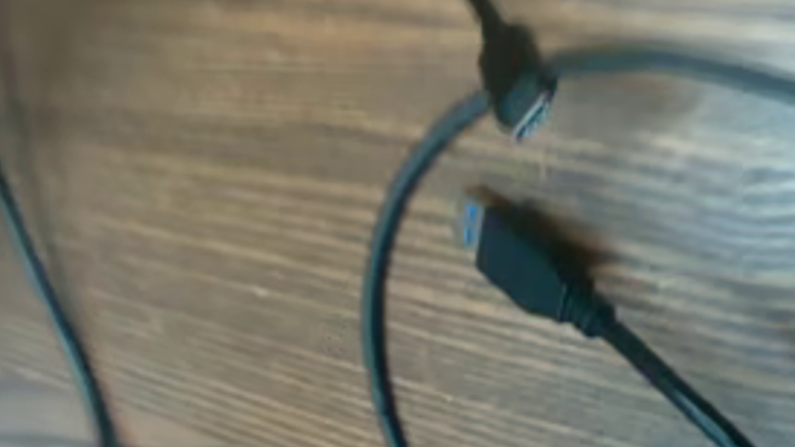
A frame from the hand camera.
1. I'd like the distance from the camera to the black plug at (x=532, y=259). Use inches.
7.8
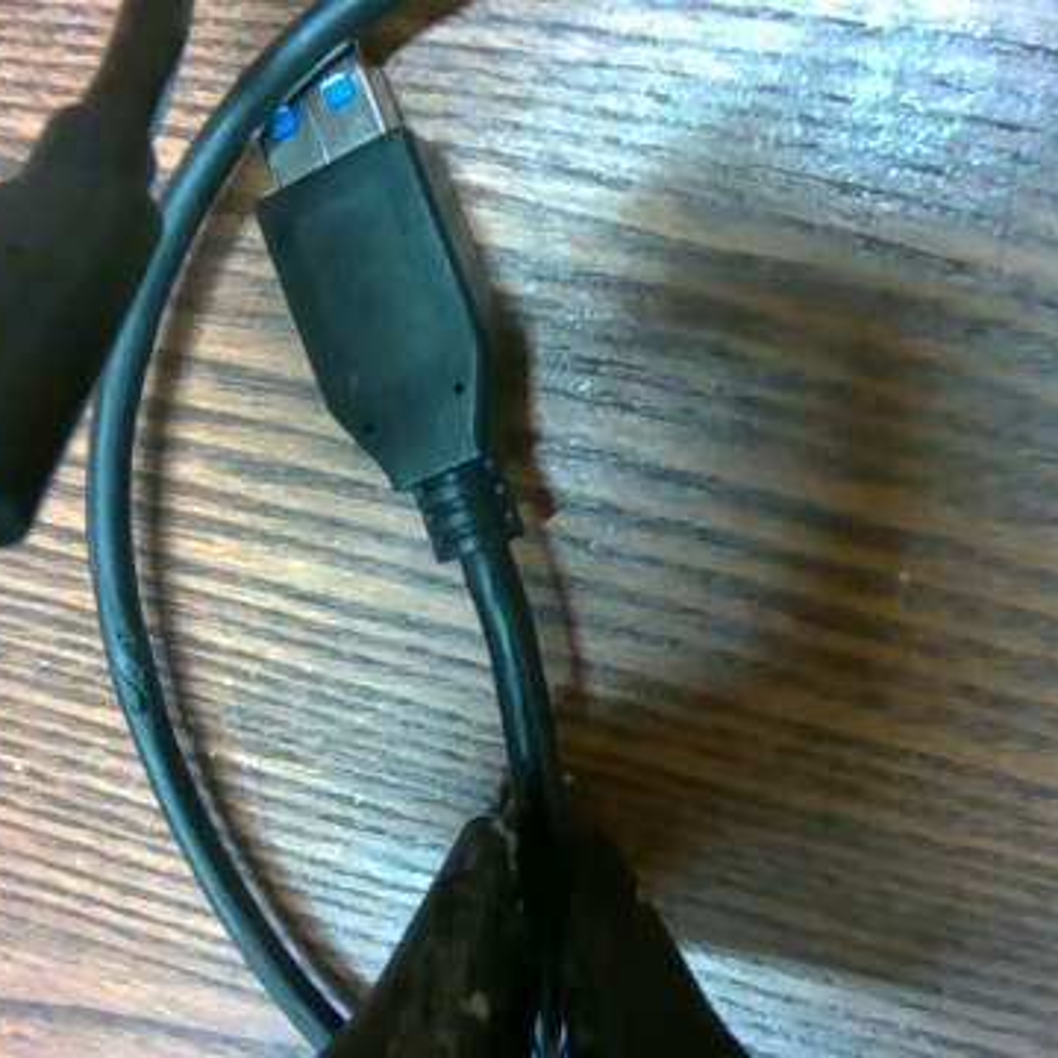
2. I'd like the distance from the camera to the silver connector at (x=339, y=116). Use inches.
3.3
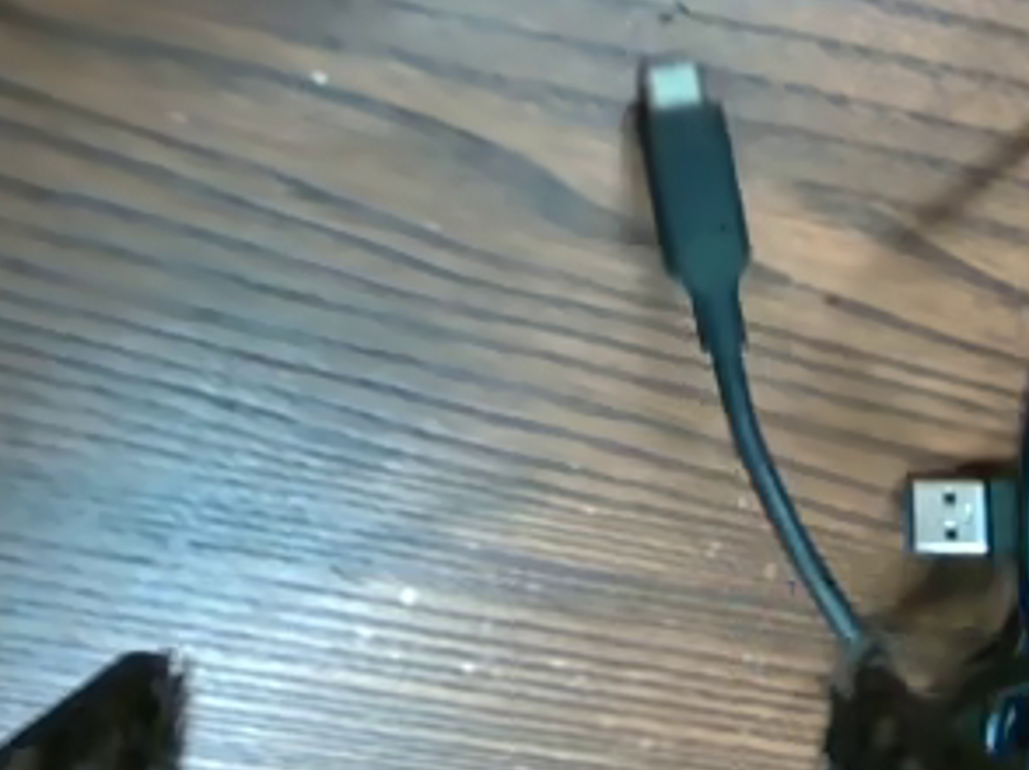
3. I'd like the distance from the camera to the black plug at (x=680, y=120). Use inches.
6.4
